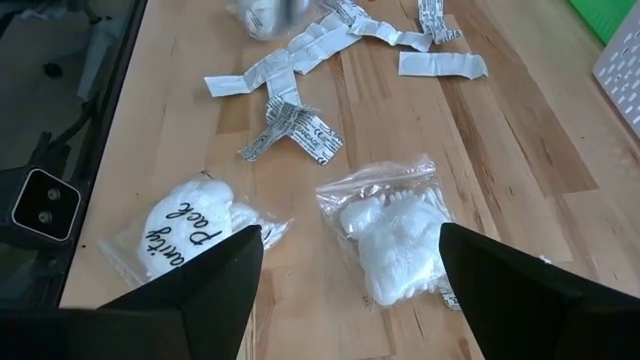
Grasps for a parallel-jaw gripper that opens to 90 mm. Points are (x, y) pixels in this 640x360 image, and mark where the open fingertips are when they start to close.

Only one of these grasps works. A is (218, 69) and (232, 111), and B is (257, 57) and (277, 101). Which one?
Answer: A

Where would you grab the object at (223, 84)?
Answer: [[216, 74], [230, 107]]

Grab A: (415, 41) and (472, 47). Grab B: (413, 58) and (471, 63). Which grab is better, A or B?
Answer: A

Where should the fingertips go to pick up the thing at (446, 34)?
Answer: [[421, 43], [465, 45]]

